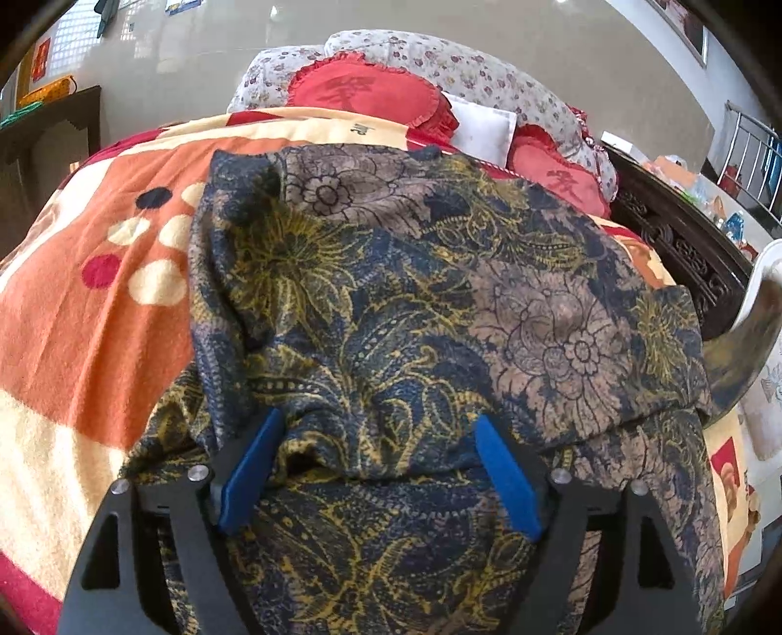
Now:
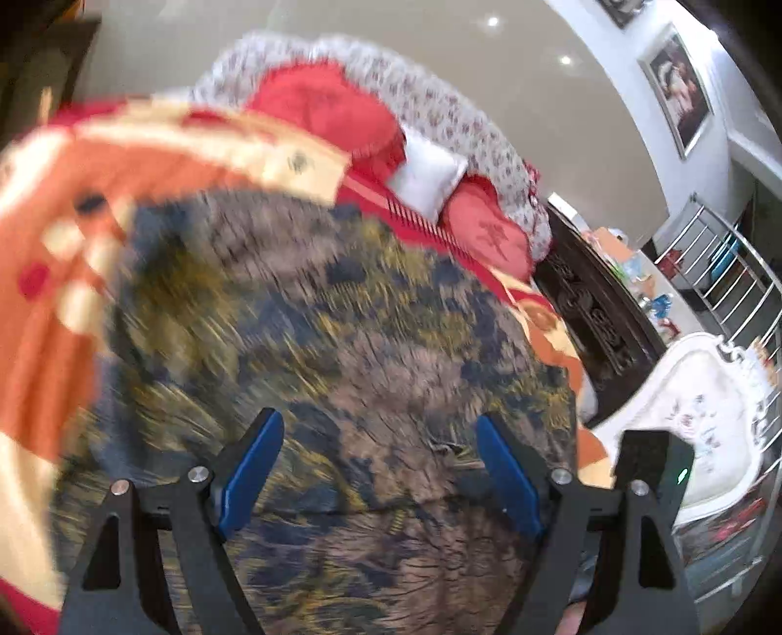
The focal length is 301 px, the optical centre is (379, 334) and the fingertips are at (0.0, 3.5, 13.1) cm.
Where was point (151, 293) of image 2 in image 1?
[243, 245]
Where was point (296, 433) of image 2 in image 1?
[439, 368]
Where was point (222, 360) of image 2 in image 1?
[336, 305]
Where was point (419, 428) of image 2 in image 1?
[567, 352]
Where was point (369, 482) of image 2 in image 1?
[530, 422]
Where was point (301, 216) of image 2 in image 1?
[383, 159]
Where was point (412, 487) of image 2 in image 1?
[575, 420]
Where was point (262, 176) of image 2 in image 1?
[328, 141]
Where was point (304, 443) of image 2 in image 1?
[450, 381]
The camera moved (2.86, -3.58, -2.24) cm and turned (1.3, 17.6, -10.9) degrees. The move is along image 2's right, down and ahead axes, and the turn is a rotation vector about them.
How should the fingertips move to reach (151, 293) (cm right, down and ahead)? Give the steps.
Match in image 1: (243, 245)
Lens distortion: large, but it has little effect on this depth
Corrected for the turn = (243, 245) rotated by (-1.3, -17.6, 10.9) degrees = (137, 196)
Disparity in y = 196 − 293 = -97 px
Pixels from centre = 196 − 334 = -138 px
Depth = (focal length × move down − pixels from centre × move ahead) ÷ disparity = (301 × (-3.58) − (-138) × (-2.24)) ÷ (-97) = (-1077.58 − 309.12) ÷ (-97) = -1386.7 ÷ (-97) = 14.3 cm
Right of the camera ≈ -13.9 cm
Down from the camera ≈ -2.5 cm
Offset = (right, down, depth) − fingertips = (-13.9, -2.5, 14.3) − (0.0, 3.5, 13.1) = (-13.9, -6.0, 1.2) cm
Would closing now pinch that exact spot? no
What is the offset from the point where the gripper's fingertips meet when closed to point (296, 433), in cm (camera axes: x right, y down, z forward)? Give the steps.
Match in image 1: (439, 368)
Lens distortion: too large to triangulate
Estimated depth ≈ 15.8 cm
Right of the camera ≈ -4.7 cm
Down from the camera ≈ 5.5 cm
Offset = (right, down, depth) − fingertips = (-4.7, 5.5, 15.8) − (0.0, 3.5, 13.1) = (-4.7, 2.0, 2.7) cm
Would closing now pinch that exact spot? no
